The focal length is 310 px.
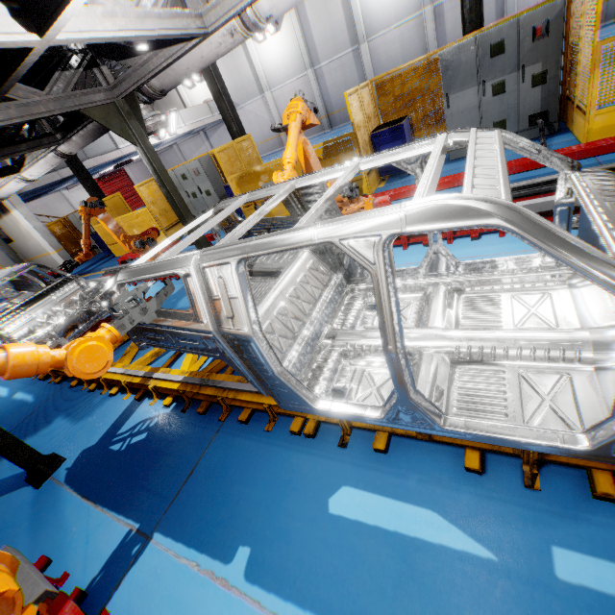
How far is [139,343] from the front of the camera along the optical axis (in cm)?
279

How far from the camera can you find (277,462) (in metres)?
2.70

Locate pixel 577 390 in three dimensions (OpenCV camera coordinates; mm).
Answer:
(1712, 528, 1953)

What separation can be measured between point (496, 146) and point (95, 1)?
3345 millimetres

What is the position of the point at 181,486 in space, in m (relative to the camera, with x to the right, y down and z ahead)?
(-1.18, 1.67, 2.86)

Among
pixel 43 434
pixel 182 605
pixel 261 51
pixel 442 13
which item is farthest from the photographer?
pixel 261 51

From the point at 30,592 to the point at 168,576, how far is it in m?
0.92

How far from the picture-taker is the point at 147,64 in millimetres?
4129

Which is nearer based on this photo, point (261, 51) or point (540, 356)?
point (540, 356)

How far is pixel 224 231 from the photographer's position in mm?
3908

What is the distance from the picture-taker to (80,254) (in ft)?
22.4

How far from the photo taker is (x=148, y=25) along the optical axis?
2.96m

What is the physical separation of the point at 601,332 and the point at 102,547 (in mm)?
4245

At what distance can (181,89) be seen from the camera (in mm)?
26750

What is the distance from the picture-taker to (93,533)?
2803 mm

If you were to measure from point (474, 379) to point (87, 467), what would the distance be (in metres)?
4.17

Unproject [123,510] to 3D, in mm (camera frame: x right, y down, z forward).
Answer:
(-1726, 1907, 2885)

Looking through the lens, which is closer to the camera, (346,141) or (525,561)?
(525,561)

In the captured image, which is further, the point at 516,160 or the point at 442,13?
the point at 442,13

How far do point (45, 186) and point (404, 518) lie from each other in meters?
24.2

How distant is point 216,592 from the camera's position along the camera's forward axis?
6.84 feet

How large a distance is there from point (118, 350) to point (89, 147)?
1706 centimetres

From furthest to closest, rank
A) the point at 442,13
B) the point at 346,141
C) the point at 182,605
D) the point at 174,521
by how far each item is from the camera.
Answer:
1. the point at 442,13
2. the point at 346,141
3. the point at 174,521
4. the point at 182,605
